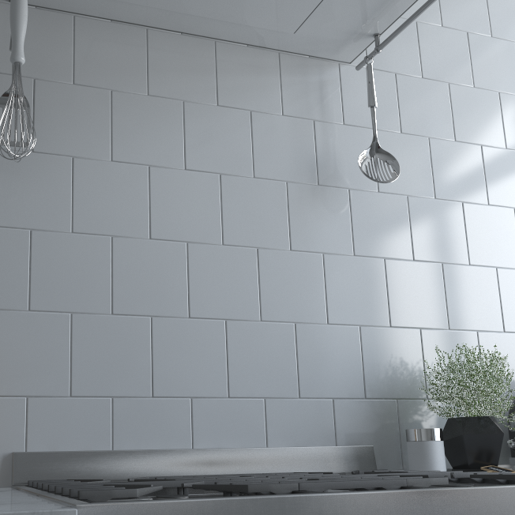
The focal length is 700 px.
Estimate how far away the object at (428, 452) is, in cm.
145.9
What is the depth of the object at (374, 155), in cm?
163.4
